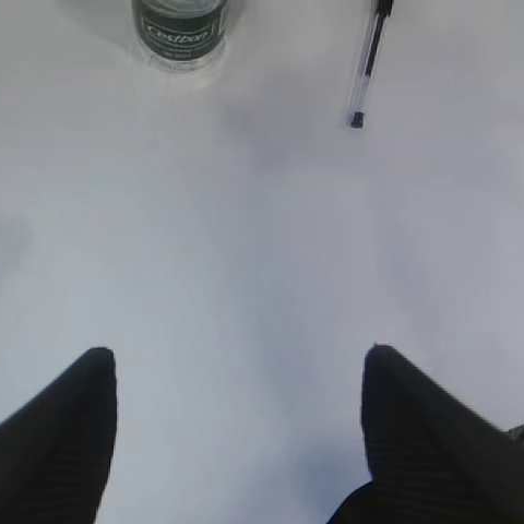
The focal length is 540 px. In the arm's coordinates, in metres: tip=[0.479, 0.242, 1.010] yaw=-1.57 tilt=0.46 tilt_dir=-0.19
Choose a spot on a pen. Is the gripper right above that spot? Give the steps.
Pen: at (376, 27)
Spot straight below the gripper: (200, 322)
Offset right in the image ≈ 0.122 m
Offset up in the image ≈ 0.207 m
Image right, in the arm's axes = (cos(yaw), sin(yaw)) = (cos(-1.57), sin(-1.57)) = (0.001, -1.000)
Image up, in the arm's axes = (-sin(yaw), cos(yaw)) = (1.000, 0.001)
Move = offset right × image right + offset up × image up = 0.122 × (0.001, -1.000) + 0.207 × (1.000, 0.001) = (0.207, -0.122) m
Goal = tip + move = (0.479, 0.242) + (0.207, -0.122) = (0.686, 0.120) m
Distance to move = √(0.207² + (-0.122)²) = 0.240 m
Lined up (within 0.02 m)? 0.240 ≥ 0.02, so no
